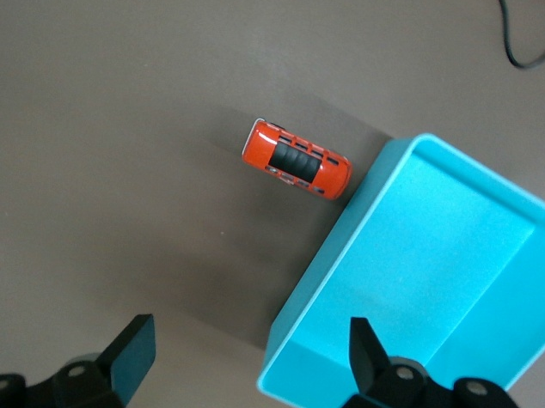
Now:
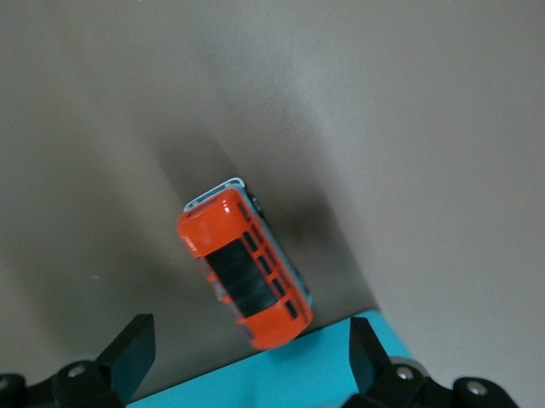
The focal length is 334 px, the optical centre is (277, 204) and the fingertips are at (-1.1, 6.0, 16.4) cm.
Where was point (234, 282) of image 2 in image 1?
[292, 167]
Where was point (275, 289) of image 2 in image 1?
[316, 155]
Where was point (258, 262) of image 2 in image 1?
[296, 146]
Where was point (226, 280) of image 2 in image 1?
[287, 169]
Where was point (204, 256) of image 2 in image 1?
[267, 164]
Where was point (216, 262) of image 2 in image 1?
[275, 163]
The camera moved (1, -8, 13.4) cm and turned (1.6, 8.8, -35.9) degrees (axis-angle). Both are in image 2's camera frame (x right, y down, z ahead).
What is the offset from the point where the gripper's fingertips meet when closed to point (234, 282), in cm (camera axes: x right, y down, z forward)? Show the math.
Match in image 1: (292, 167)
Lens distortion: small
Without the rotation = (292, 167) rotated by (-1.6, -8.8, 35.9) degrees = (260, 176)
Parallax in y = 176 - 282 = -106 px
Pixels from centre = 176 - 204 = -28 px
Depth = (focal length × move down - pixels from centre × move ahead) / parallax = (334 × (-8) - (-28) × 13.4) / (-106) = (-2672 - (-375.2)) / (-106) = -2296.8 / (-106) = 21.7 cm
Right of the camera = (x - centre x) × depth / focal length = (234 - 277) × 21.7 / 334 = -2.8 cm
Down from the camera = (y - centre y) × depth / focal length = (282 - 204) × 21.7 / 334 = 5.1 cm
Offset = (right, down, depth) - fingertips = (-2.8, 5.1, 21.7) - (-1.1, 6.0, 16.4) = (-1.7, -0.9, 5.3) cm
Would the fingertips close on that exact spot? no
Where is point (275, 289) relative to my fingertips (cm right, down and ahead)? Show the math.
Match in image 1: (316, 155)
Lens distortion: small
Without the rotation = (316, 155) rotated by (-1.6, -8.8, 35.9) degrees = (286, 181)
Parallax in y = 181 - 289 = -108 px
Pixels from centre = 181 - 204 = -23 px
Depth = (focal length × move down - pixels from centre × move ahead) / parallax = (334 × (-8) - (-23) × 13.4) / (-108) = (-2672 - (-308.2)) / (-108) = -2363.8 / (-108) = 21.9 cm
Right of the camera = (x - centre x) × depth / focal length = (275 - 277) × 21.9 / 334 = -0.1 cm
Down from the camera = (y - centre y) × depth / focal length = (289 - 204) × 21.9 / 334 = 5.6 cm
Offset = (right, down, depth) - fingertips = (-0.1, 5.6, 21.9) - (-1.1, 6.0, 16.4) = (1.0, -0.4, 5.5) cm
Would the fingertips close on that exact spot? no
